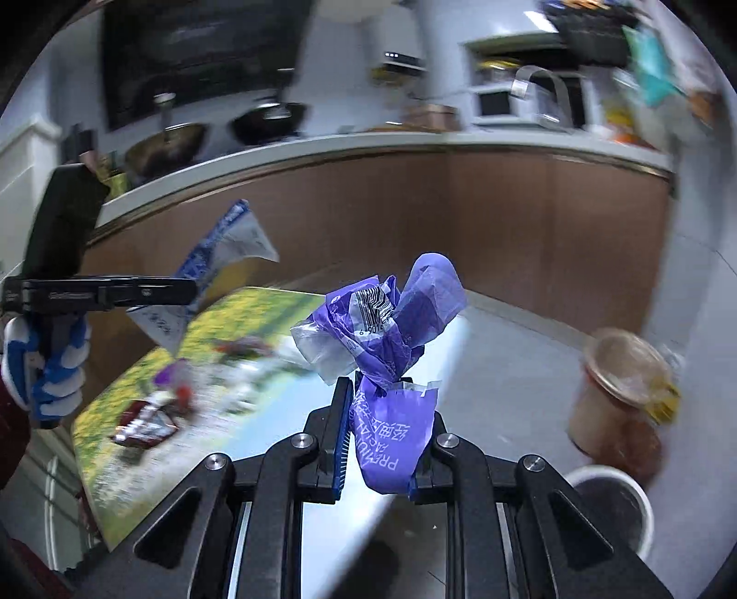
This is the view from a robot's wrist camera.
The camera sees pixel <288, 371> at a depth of 15.7 in.
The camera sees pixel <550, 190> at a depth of 31.0 in.
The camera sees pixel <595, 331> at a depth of 33.4 in.
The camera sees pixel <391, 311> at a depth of 4.3 in.
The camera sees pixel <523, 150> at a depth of 31.2 in.
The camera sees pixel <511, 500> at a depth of 2.4 in.
